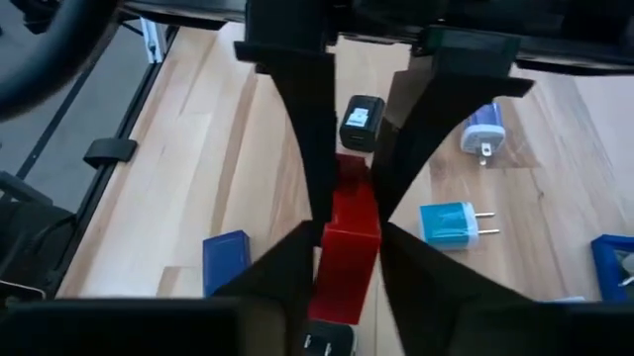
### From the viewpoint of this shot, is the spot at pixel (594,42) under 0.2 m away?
yes

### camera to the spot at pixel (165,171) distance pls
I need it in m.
0.327

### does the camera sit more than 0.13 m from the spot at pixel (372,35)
no

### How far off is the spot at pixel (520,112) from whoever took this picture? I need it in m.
0.280

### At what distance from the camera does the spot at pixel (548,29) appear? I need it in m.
0.091

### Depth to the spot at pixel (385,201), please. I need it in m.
0.113

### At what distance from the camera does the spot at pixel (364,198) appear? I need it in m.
0.105

